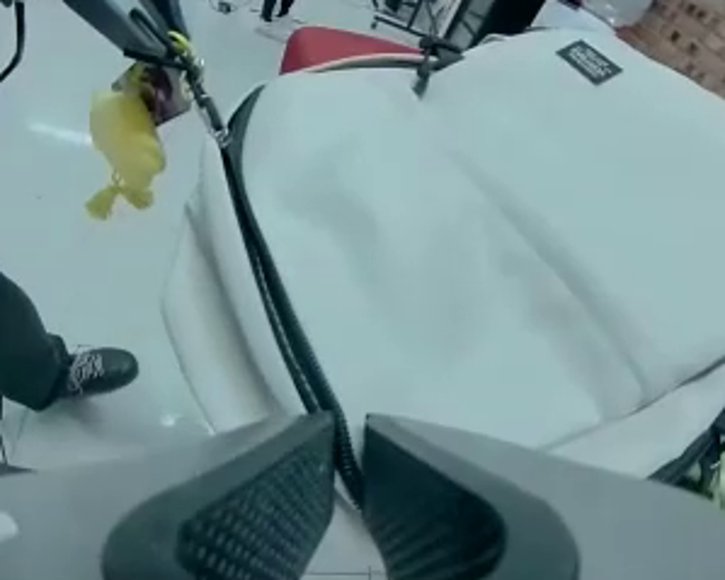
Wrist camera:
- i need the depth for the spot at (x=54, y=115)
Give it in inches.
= 40.9
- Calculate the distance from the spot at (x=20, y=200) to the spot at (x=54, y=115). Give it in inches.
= 17.5
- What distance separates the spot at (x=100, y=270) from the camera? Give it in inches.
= 33.8
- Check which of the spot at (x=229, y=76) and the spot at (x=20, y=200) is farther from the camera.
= spot at (x=229, y=76)
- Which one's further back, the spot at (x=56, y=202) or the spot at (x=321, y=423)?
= spot at (x=56, y=202)
